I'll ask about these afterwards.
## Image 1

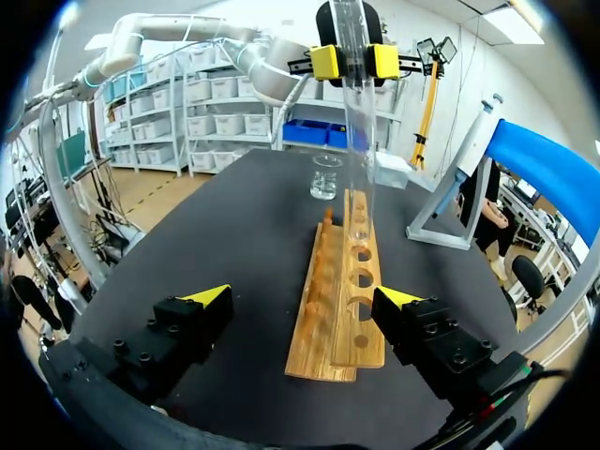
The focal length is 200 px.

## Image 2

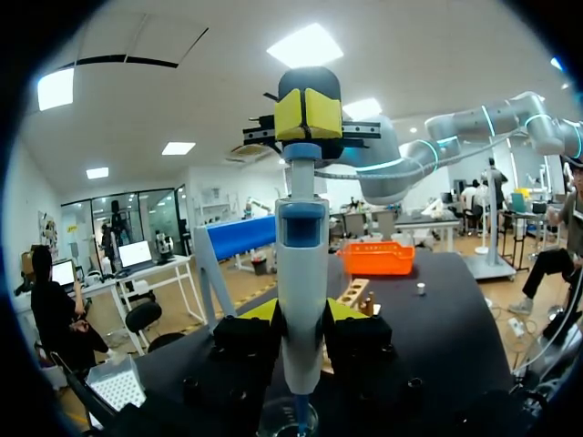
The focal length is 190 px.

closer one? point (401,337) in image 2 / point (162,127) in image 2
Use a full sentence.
Depth-wise, of point (401,337) in image 2 and point (162,127) in image 2, the nearer is point (401,337) in image 2.
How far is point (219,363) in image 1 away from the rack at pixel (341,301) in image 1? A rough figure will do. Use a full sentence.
The rack at pixel (341,301) in image 1 lies at a distance from point (219,363) in image 1 of about 141 millimeters.
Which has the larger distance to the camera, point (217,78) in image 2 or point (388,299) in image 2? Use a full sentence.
Depth comparison of point (217,78) in image 2 and point (388,299) in image 2: the farther is point (217,78) in image 2.
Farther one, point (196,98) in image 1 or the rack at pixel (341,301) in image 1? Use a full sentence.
From the camera's viewpoint, the farther of point (196,98) in image 1 and the rack at pixel (341,301) in image 1 is point (196,98) in image 1.
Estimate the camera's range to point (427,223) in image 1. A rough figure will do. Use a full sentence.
From the look of it, point (427,223) in image 1 is 393 millimeters from the camera.
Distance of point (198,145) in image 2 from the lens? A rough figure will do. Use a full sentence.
The camera is separated from point (198,145) in image 2 by 3207 millimeters.
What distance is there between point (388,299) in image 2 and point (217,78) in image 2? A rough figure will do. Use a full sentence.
Going straight from point (388,299) in image 2 to point (217,78) in image 2 covers 2434 millimeters.
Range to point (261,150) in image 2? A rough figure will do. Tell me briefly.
Point (261,150) in image 2 is at a depth of 4387 millimeters.
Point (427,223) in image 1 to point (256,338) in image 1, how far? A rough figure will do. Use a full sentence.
Between point (427,223) in image 1 and point (256,338) in image 1, the distance is 417 millimeters.
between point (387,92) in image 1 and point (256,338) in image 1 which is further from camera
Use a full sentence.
Comparing point (256,338) in image 1 and point (387,92) in image 1, the more distant object is point (387,92) in image 1.
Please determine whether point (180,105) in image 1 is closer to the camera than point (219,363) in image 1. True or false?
False
